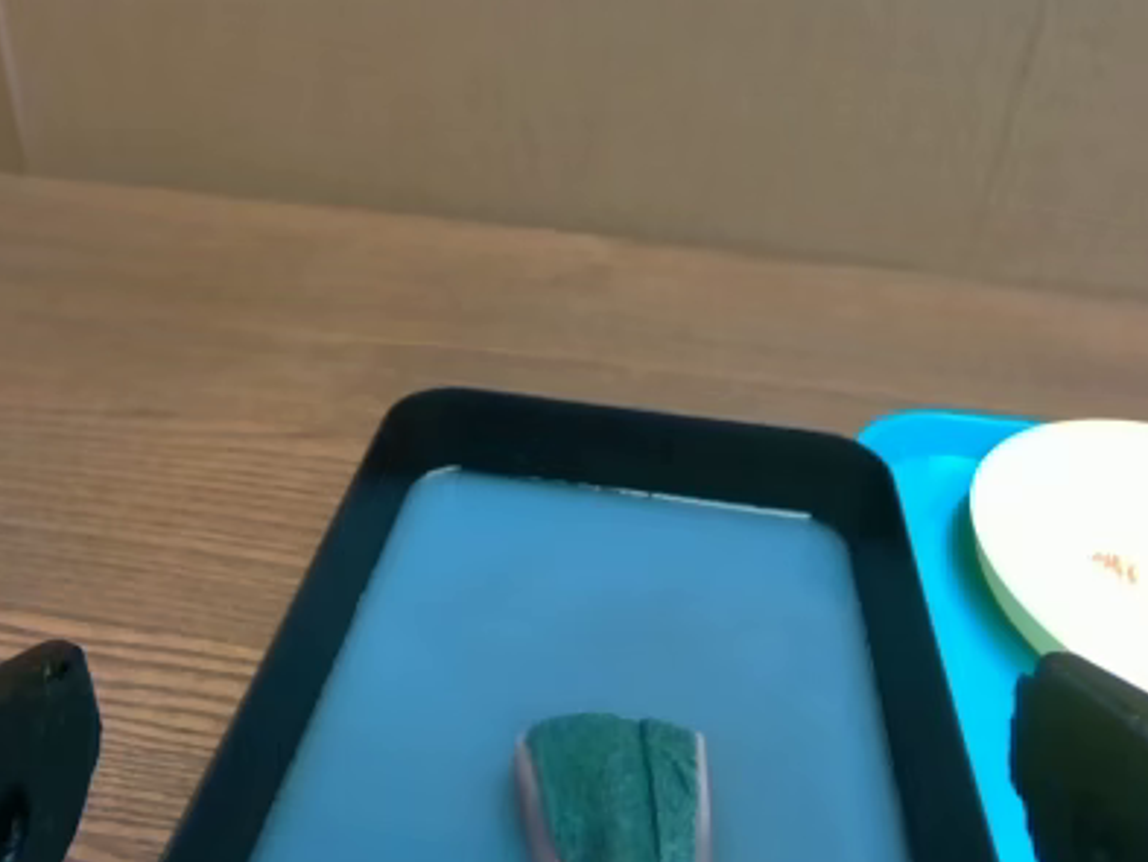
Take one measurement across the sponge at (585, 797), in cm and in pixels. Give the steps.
Physical size ≈ 4.8 cm
Opposite edges: (518, 797), (708, 797)
Size in pixels = 708 - 518 = 190 px
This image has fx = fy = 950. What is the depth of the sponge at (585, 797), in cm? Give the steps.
Distance from the camera = focal length * physical size / size in pixels = 950 * 4.8 / 190 = 24.0 cm
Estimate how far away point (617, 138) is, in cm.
58.7
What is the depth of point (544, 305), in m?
0.53
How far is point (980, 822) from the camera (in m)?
0.23
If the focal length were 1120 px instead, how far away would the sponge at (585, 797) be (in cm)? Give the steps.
Distance from the camera = focal length * physical size / size in pixels = 1120 * 4.8 / 190 = 28.3 cm
